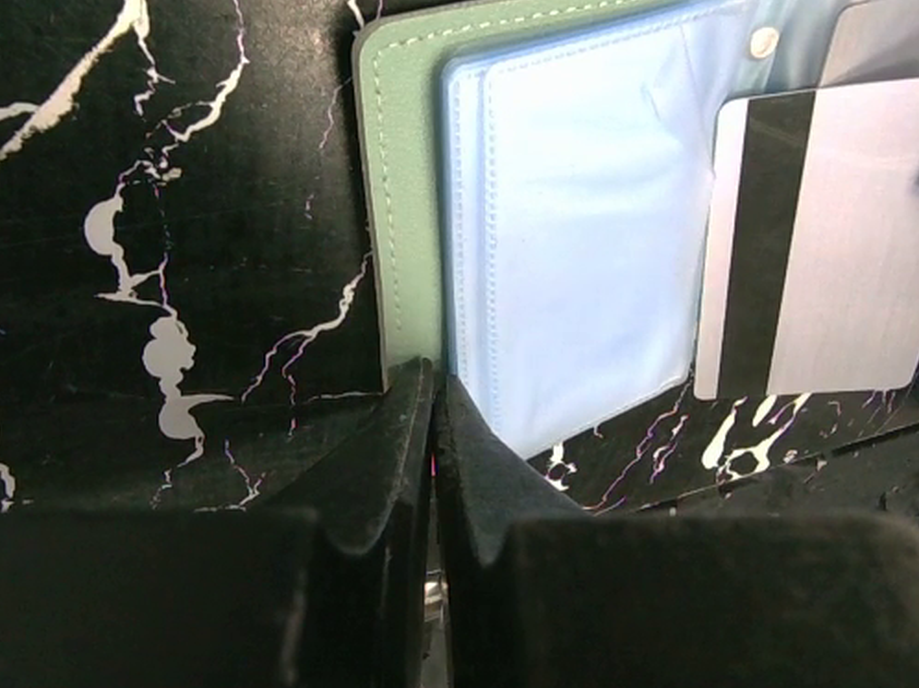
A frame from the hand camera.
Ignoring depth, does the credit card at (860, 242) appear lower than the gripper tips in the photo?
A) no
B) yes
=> A
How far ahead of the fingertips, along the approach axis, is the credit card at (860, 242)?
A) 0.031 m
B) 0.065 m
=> A
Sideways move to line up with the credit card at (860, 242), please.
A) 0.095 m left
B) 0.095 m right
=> B
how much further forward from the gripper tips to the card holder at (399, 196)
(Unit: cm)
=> 0.9 cm.
